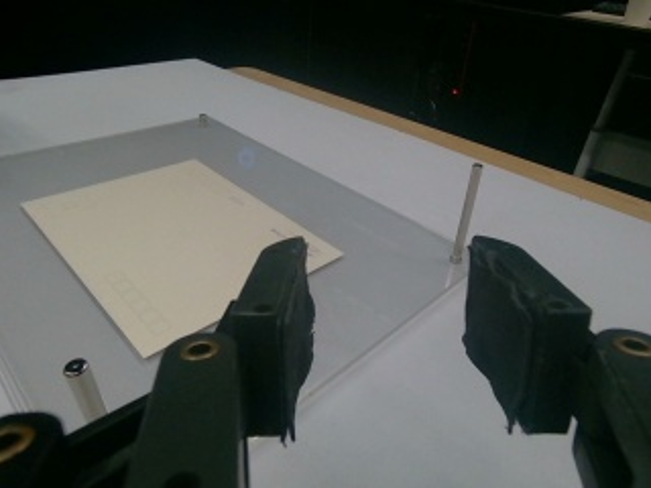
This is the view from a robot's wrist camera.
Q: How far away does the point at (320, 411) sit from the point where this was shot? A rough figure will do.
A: That's 19 cm.
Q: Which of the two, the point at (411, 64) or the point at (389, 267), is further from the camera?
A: I think the point at (411, 64).
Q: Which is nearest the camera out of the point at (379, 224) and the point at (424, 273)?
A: Looks like the point at (424, 273).
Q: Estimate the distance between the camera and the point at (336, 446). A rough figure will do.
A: Somewhere near 18 cm.
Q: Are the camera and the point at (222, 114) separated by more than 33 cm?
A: yes
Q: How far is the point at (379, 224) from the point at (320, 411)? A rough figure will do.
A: They're about 16 cm apart.
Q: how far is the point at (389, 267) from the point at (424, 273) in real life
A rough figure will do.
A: Around 2 cm.
